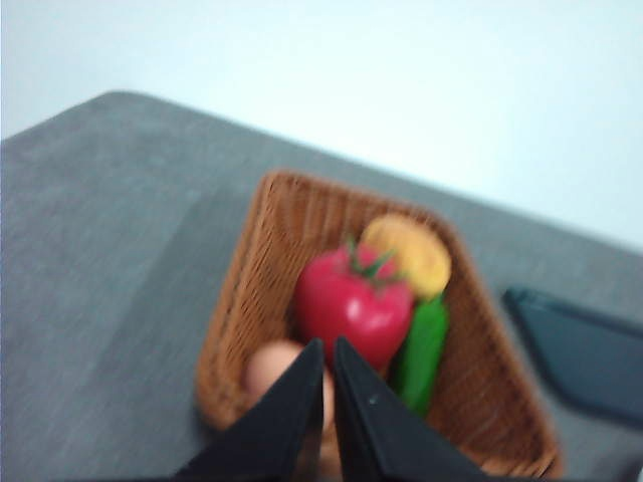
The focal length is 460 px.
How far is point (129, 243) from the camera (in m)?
0.383
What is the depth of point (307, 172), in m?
0.655
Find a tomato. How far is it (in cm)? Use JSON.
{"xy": [352, 300], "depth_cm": 28.3}
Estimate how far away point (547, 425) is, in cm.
25.4
